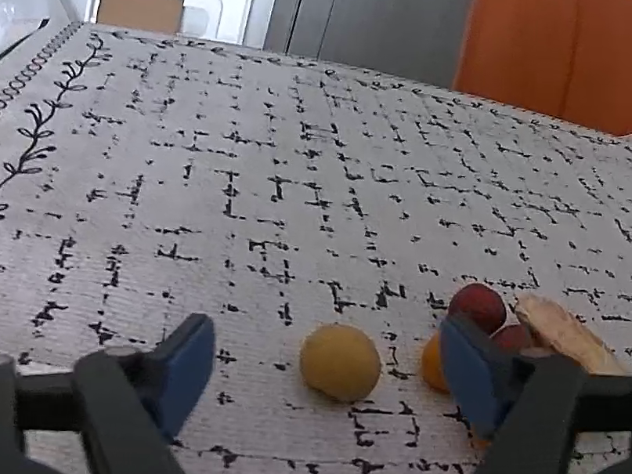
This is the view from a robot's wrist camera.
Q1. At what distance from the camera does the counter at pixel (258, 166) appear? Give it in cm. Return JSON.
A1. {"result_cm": 31.3}

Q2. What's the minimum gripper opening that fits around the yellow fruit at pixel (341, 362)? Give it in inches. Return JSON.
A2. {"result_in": 1.1}

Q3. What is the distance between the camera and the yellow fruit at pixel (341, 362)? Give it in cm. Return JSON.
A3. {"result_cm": 18.7}

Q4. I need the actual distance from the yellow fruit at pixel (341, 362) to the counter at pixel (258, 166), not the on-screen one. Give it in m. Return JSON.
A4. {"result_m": 0.149}

